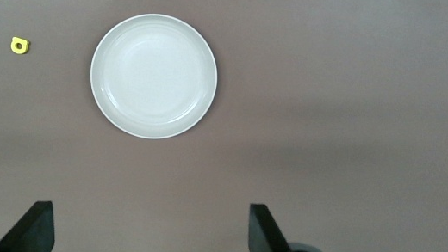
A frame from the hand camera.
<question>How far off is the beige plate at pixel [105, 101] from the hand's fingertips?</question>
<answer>roughly 394 millimetres</answer>
